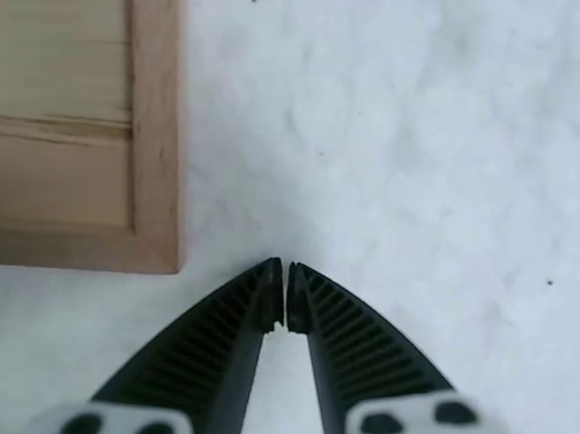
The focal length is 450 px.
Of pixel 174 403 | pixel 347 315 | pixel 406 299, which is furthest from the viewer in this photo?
pixel 406 299

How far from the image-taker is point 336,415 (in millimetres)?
78

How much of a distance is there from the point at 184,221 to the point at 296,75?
0.150 ft

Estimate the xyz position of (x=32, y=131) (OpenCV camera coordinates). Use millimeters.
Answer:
(-62, -21, 111)

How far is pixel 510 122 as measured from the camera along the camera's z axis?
4.34 inches

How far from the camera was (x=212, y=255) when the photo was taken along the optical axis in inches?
4.70

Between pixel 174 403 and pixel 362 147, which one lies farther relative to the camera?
pixel 362 147

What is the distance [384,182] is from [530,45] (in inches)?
1.85

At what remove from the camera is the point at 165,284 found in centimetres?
12.1

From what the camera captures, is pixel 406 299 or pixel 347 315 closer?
pixel 347 315

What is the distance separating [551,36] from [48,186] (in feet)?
0.42

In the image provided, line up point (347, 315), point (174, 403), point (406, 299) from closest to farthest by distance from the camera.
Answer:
point (174, 403)
point (347, 315)
point (406, 299)

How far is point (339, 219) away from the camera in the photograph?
11.7cm

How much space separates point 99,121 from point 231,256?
4.6 cm

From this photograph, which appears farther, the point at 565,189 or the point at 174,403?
the point at 565,189

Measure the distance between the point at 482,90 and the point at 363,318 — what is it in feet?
0.20

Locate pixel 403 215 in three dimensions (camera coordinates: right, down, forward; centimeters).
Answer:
(2.9, 0.0, 11.6)

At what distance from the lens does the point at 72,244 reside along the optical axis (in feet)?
0.37

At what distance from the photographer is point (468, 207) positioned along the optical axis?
0.12 m

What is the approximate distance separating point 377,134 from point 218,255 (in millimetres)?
51

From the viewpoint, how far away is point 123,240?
112 mm

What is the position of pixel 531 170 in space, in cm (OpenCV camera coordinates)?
(6.1, -1.2, 11.3)

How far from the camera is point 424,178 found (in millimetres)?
114
